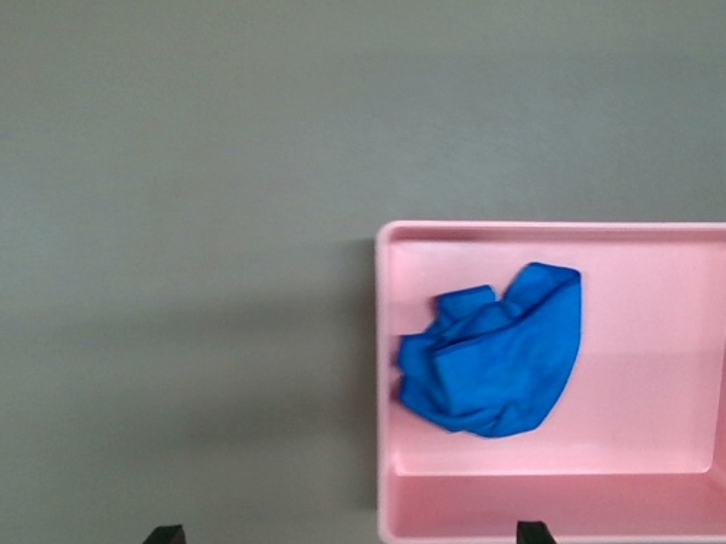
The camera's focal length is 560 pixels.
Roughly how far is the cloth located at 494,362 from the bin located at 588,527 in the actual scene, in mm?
~149 millimeters
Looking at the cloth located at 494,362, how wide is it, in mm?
~152 millimeters
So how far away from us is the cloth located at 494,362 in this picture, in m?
~0.460 meters
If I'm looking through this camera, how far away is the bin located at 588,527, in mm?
~442 millimeters
